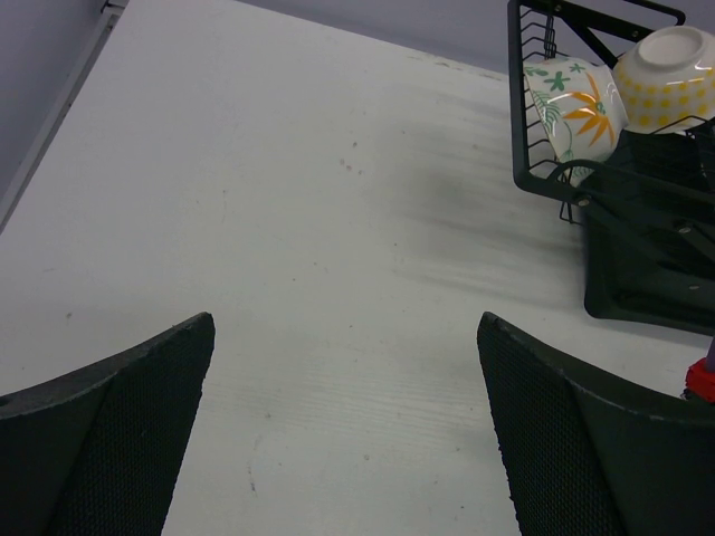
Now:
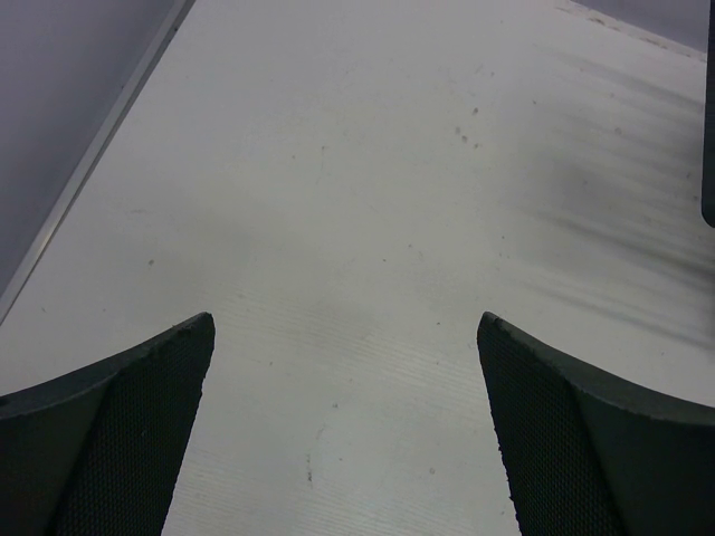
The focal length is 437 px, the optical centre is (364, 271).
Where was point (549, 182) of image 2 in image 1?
[426, 194]
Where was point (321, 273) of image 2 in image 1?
[237, 299]
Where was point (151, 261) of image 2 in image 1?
[68, 314]
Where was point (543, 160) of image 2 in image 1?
[418, 177]
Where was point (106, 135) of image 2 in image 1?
[6, 204]
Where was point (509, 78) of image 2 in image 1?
[379, 114]
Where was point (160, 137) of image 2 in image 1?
[63, 200]
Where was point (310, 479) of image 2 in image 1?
[253, 489]
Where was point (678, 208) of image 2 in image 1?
[533, 201]
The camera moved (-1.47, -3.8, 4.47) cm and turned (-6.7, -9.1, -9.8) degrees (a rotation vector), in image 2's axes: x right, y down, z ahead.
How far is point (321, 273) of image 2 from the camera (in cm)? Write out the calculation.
In image 1: (237, 299)
Lens distortion: small
Corrected for the turn = (237, 299) rotated by (6.7, 9.1, 9.8) degrees = (311, 232)
Parallax in y = 232 - 273 = -41 px
Pixels from centre = 232 - 271 = -39 px
Depth = (focal length * move down - pixels from centre * move ahead) / parallax = (437 * (-3.8) - (-39) * 4.47) / (-41) = (-1660.6 - (-174.33)) / (-41) = -1486.27 / (-41) = 36.3 cm
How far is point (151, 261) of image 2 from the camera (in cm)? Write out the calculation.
In image 1: (68, 314)
Lens distortion: small
Corrected for the turn = (68, 314) rotated by (6.7, 9.1, 9.8) degrees = (161, 220)
Parallax in y = 220 - 261 = -41 px
Pixels from centre = 220 - 271 = -51 px
Depth = (focal length * move down - pixels from centre * move ahead) / parallax = (437 * (-3.8) - (-51) * 4.47) / (-41) = (-1660.6 - (-227.97)) / (-41) = -1432.63 / (-41) = 34.9 cm
